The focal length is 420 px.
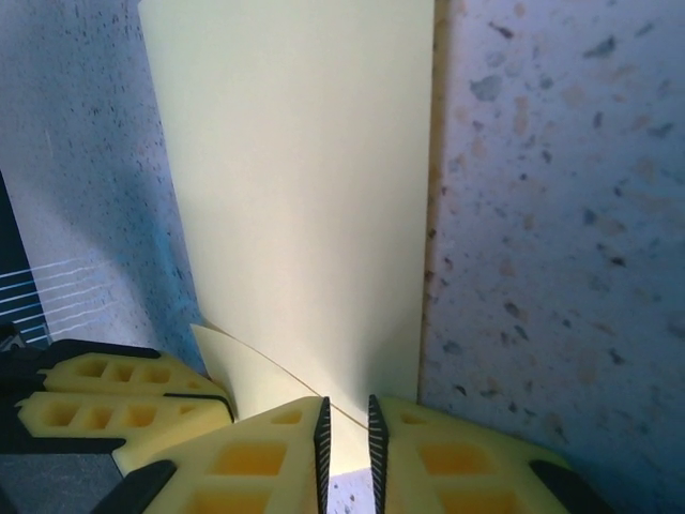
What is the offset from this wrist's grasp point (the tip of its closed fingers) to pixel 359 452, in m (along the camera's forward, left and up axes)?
(0.013, -0.002, -0.014)

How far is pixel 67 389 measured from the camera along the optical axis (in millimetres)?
141

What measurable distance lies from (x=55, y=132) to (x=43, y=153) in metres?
0.062

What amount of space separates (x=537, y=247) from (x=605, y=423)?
2.7cm

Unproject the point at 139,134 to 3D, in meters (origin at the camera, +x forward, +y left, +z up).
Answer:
(0.156, 0.077, 0.048)

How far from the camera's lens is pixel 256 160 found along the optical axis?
0.339 ft

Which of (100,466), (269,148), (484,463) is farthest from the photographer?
(100,466)

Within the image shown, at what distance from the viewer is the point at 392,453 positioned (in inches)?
2.57

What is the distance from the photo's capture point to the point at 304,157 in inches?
3.53

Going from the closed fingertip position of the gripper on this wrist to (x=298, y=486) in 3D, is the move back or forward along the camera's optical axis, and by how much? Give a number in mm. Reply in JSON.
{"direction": "back", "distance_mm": 37}

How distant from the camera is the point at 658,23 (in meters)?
0.044

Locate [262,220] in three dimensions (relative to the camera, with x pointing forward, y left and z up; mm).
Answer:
(108, 21, 11)

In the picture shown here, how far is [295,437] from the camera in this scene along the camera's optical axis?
0.069m

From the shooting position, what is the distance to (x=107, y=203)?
213 millimetres

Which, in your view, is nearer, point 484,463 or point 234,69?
point 484,463

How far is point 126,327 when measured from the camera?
252 millimetres

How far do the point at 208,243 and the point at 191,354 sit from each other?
0.218 ft

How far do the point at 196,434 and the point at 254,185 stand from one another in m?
0.089

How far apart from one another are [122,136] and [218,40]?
93mm

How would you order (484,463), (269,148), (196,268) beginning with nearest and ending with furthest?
(484,463) < (269,148) < (196,268)

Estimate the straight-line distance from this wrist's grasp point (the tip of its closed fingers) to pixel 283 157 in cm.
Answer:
6.0

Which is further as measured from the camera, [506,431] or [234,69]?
[234,69]

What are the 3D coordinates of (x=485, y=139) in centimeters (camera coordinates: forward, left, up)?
(6.1, -2.1, 1.8)

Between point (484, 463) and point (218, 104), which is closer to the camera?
point (484, 463)

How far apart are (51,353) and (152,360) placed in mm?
35

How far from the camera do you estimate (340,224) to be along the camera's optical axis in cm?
8.7

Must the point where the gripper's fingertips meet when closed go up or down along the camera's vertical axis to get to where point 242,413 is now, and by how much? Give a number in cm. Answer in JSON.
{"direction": "down", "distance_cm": 2.1}
